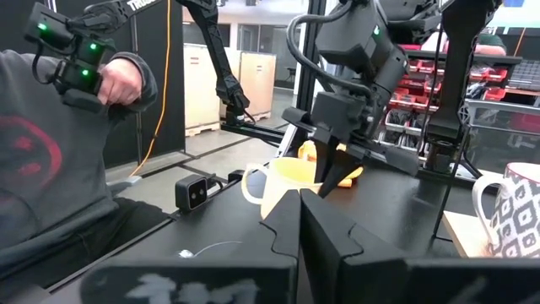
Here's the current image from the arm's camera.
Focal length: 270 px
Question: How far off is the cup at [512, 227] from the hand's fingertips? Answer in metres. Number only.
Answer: 0.312

